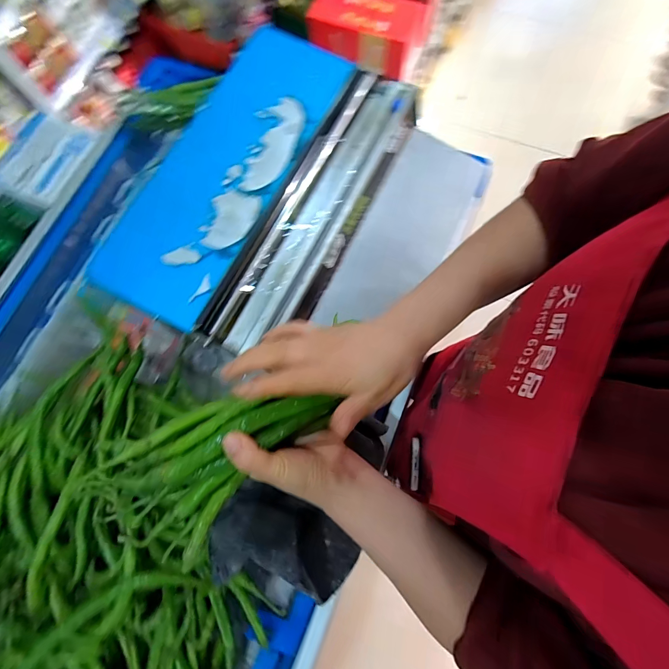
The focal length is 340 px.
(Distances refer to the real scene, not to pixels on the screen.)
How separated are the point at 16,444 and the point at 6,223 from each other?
111.9cm

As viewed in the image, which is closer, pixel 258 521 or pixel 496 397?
pixel 496 397

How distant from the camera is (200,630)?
1.575 ft

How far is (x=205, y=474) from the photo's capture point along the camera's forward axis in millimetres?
268

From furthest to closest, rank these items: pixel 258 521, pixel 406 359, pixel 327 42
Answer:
pixel 327 42 → pixel 258 521 → pixel 406 359

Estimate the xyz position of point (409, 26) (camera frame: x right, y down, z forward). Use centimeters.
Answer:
(24.6, -100.5, 110.3)

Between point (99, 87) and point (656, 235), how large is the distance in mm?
1792

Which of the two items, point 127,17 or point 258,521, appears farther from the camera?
point 127,17

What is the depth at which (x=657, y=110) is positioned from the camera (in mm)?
1654

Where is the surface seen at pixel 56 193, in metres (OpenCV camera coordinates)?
(-0.589, -0.299, 0.719)

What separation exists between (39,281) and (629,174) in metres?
0.948

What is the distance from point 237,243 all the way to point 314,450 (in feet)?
1.001

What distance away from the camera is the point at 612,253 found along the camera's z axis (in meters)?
0.196

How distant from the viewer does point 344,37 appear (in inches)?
40.60

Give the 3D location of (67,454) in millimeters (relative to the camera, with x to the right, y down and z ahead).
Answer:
(-382, 172, 490)

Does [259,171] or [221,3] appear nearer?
[259,171]

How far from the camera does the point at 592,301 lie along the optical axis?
194 mm

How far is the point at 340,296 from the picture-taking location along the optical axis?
526 mm

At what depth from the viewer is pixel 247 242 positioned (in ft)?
1.555

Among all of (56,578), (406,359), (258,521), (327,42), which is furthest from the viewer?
(327,42)

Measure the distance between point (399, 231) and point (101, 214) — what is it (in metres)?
0.654

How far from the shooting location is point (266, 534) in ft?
1.171

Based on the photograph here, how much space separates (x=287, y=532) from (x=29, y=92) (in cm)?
148.5
